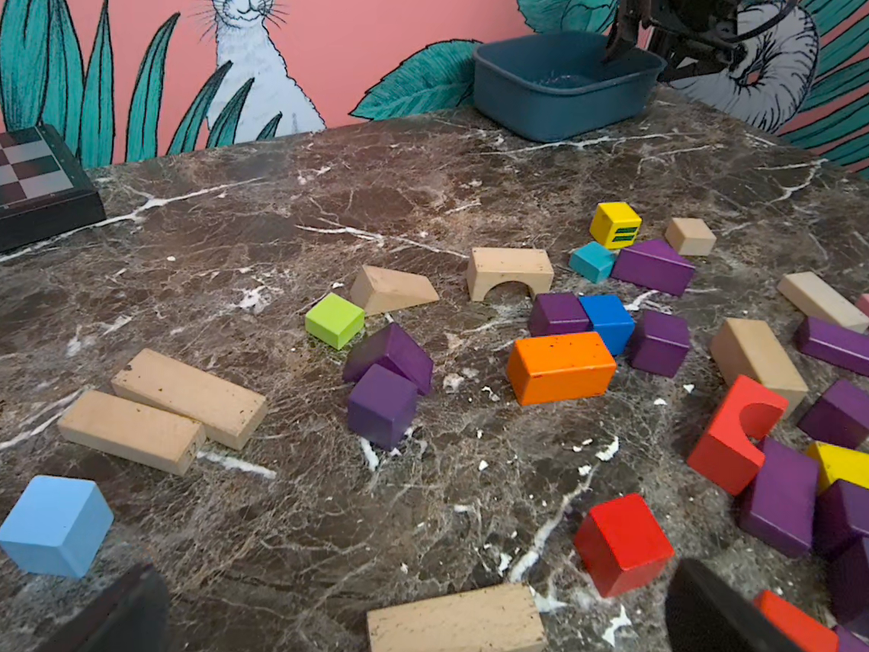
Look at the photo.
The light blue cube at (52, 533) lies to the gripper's left.
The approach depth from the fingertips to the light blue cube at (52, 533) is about 9.1cm.
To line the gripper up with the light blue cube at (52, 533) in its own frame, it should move 15.4cm left and 9.6cm down.
